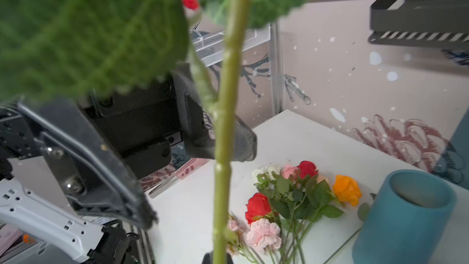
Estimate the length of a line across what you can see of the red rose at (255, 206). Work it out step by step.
Actual span ~ 6.4 cm
Edge pixels: (245, 212), (267, 200)
Span in the image = sqrt((267 - 245)**2 + (212 - 200)**2) = 25 px
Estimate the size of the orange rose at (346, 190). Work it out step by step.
Actual span ~ 6.0 cm
Edge pixels: (343, 202), (351, 178)
Span in the image = sqrt((351 - 343)**2 + (202 - 178)**2) = 25 px
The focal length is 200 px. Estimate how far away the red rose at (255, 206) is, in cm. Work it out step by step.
Distance = focal length * actual span / span in the image = 200 * 6.4 / 25 = 51.2 cm
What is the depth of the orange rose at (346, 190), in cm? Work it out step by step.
Distance = focal length * actual span / span in the image = 200 * 6.0 / 25 = 48.0 cm
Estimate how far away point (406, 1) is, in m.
0.394
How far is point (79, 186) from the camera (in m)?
0.110
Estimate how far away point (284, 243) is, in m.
0.473
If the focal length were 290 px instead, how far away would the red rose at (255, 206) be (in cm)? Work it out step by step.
Distance = focal length * actual span / span in the image = 290 * 6.4 / 25 = 74.2 cm
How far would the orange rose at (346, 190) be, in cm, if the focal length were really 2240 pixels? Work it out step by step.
Distance = focal length * actual span / span in the image = 2240 * 6.0 / 25 = 537.6 cm
